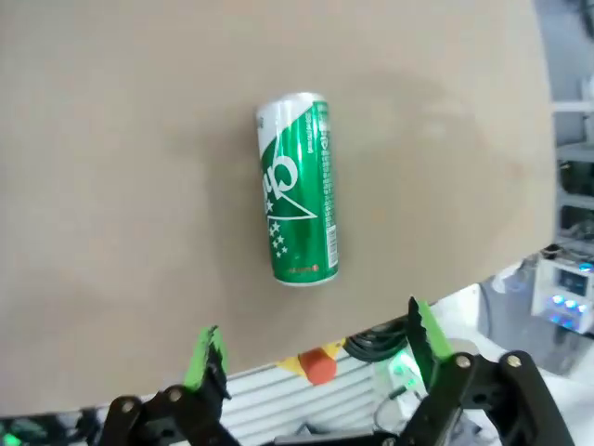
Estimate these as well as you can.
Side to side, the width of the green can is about 5 cm.
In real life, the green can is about 13 cm long.
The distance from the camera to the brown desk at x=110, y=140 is 21 cm.
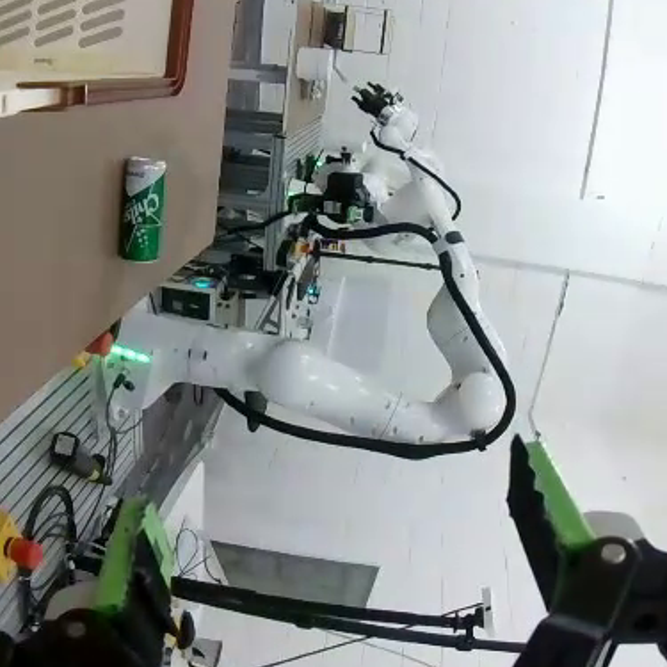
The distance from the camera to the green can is 80 cm.
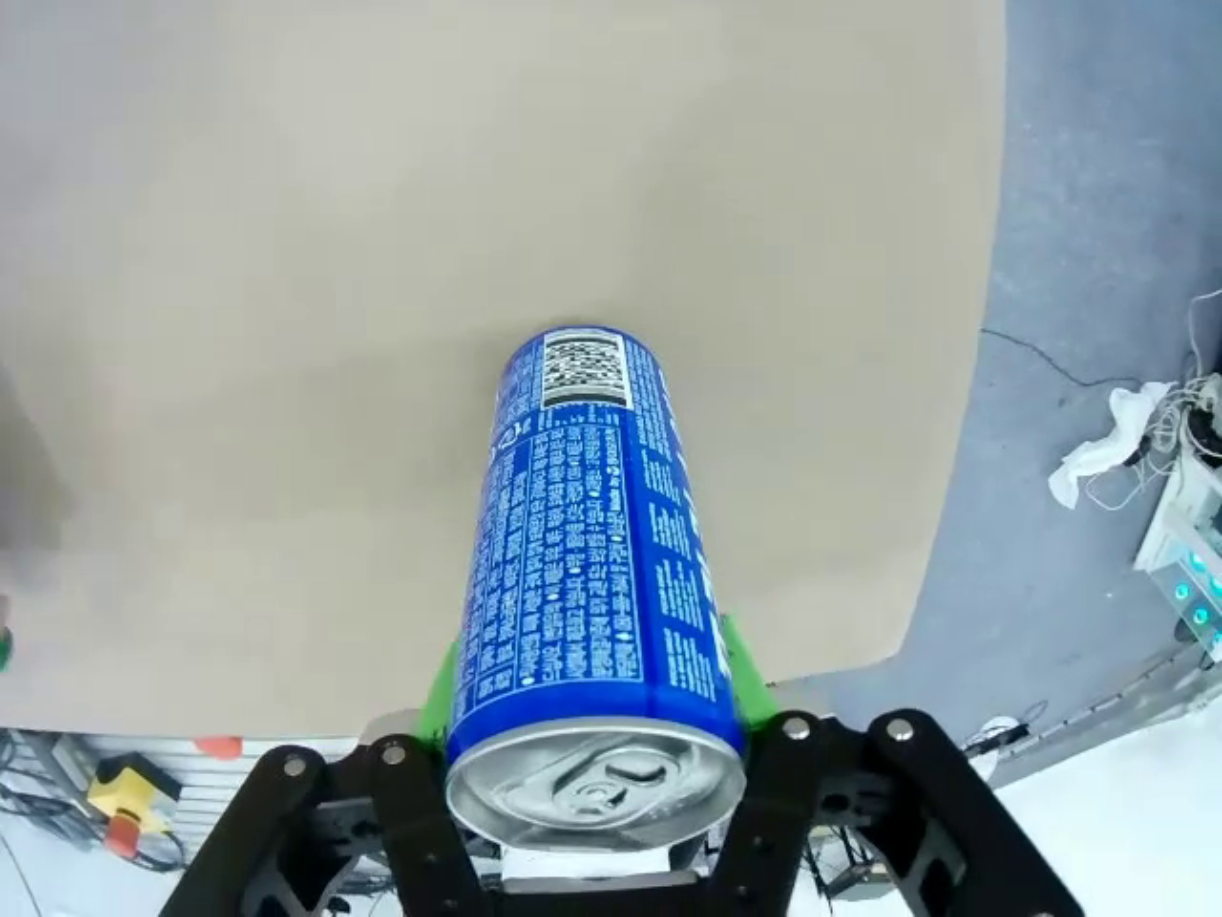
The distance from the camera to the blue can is 15 cm.
